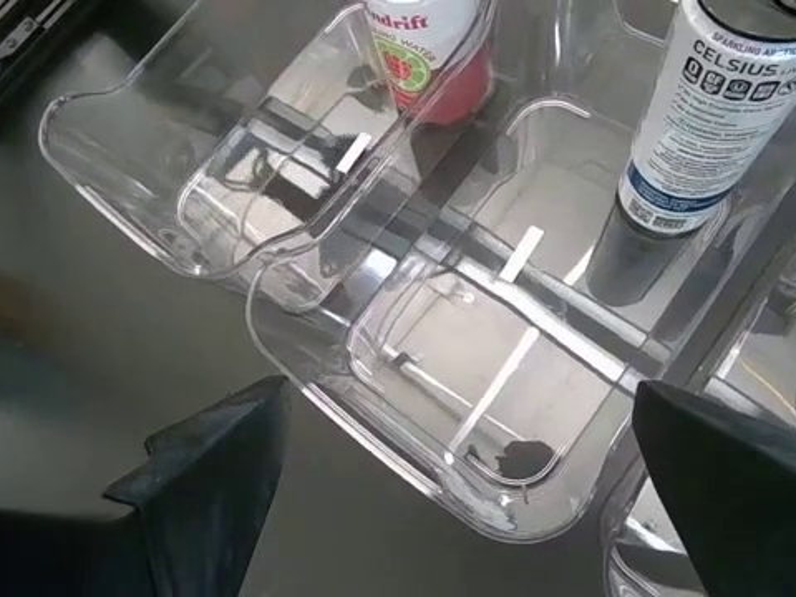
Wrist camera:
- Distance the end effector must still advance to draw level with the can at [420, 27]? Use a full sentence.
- The approach depth from the fingertips to the can at [420, 27] is about 21.5 centimeters.
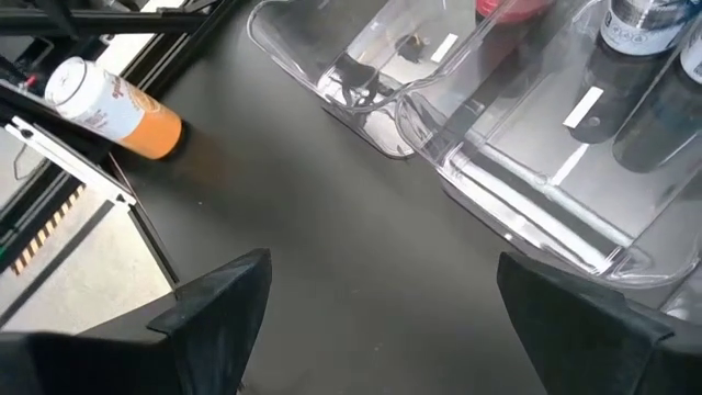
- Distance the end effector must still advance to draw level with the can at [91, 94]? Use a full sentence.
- The approach depth from the fingertips to the can at [91, 94] is about 26.1 centimeters.
